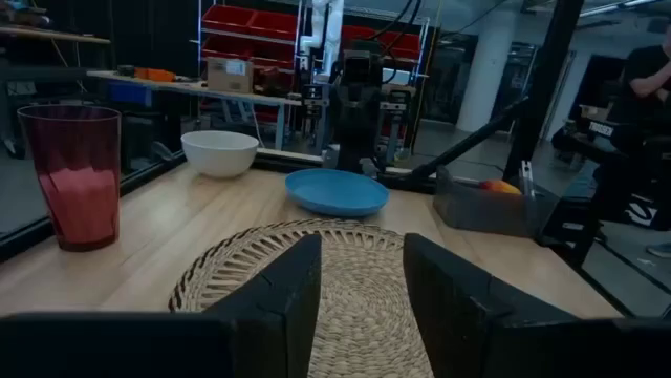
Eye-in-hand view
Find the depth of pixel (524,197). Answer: 24 in
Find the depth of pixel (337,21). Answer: 100 in
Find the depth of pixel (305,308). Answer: 3 in
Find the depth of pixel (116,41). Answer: 139 in
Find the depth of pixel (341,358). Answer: 12 in
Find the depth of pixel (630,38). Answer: 188 in
